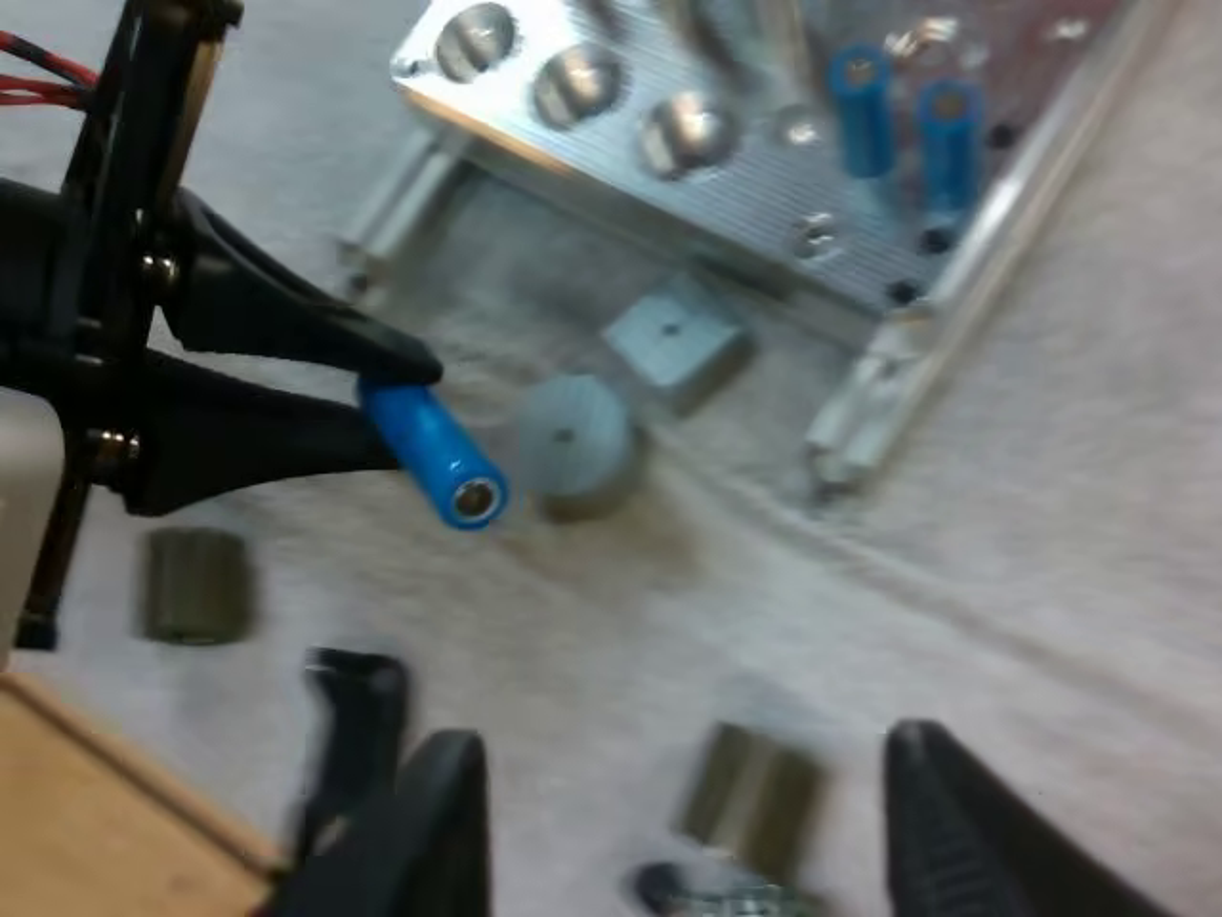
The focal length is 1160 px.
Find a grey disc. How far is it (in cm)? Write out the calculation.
Location: (573, 444)
Edge pixels: (574, 375), (587, 516)
Size in the image = √((587 - 574)² + (516 - 375)²) = 142 px
Physical size ≈ 5.4 cm
Depth = focal length × physical size / size in the image = 1160 × 5.4 / 142 = 44.1 cm
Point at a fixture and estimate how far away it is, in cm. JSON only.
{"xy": [766, 134], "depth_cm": 42.1}
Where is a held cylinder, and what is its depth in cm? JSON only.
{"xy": [436, 455], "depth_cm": 29.4}
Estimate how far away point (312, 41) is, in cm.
56.3
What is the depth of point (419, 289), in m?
0.50
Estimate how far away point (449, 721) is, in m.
0.44
